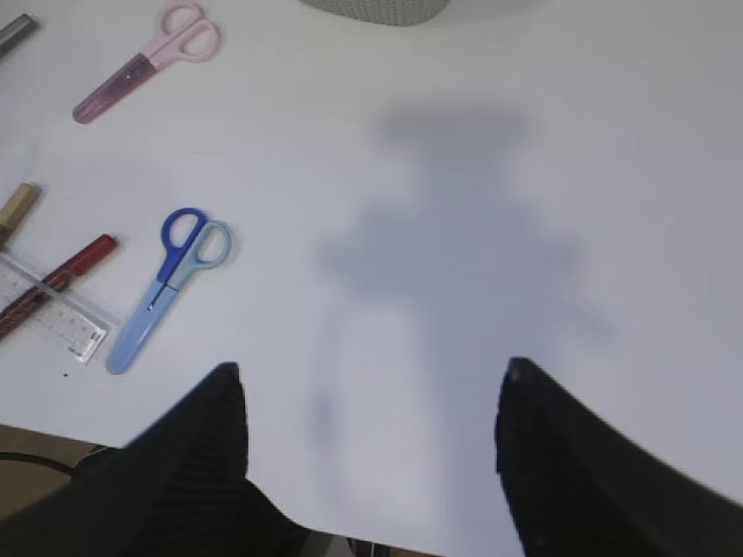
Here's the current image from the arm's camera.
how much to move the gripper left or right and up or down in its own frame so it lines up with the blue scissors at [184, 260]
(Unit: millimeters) 122 to the left, then 92 down
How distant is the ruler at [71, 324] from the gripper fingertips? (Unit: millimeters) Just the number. 342
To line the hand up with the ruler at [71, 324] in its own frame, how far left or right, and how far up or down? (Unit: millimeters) 199 to the left, then 131 down
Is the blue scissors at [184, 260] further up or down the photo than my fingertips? up
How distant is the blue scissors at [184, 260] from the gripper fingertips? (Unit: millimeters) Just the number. 303
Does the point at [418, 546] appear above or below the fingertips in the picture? below
